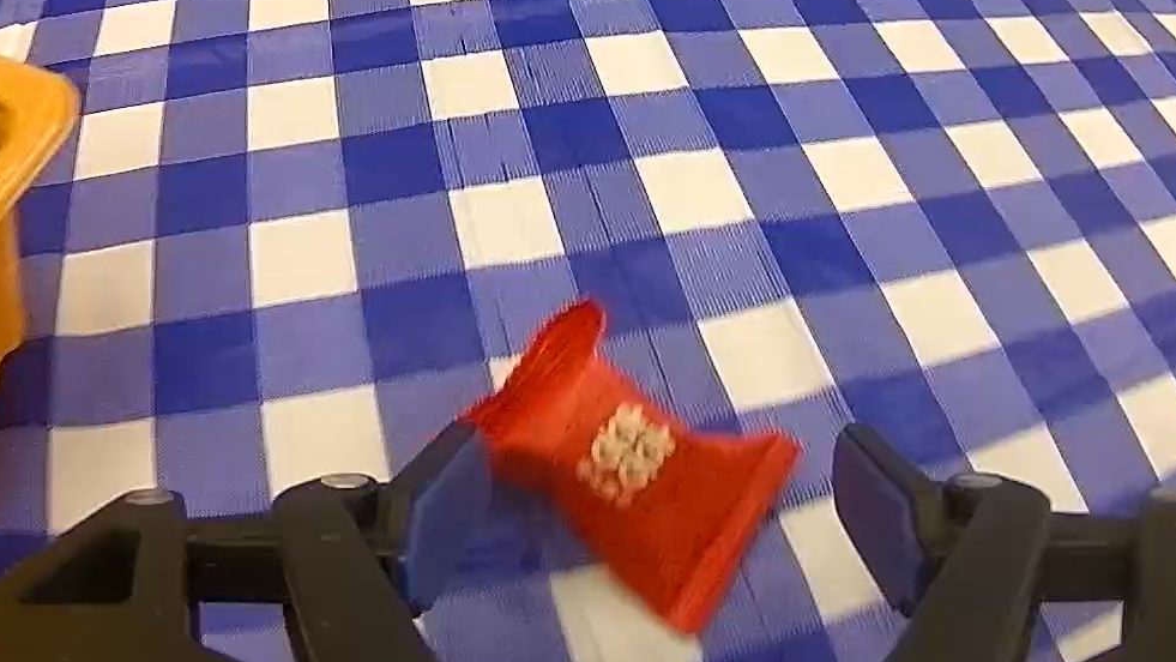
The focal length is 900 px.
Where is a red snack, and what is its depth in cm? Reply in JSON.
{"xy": [669, 505], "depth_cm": 17.4}
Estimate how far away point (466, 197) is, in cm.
24.0
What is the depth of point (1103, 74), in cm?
33.4
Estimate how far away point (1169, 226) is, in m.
0.28
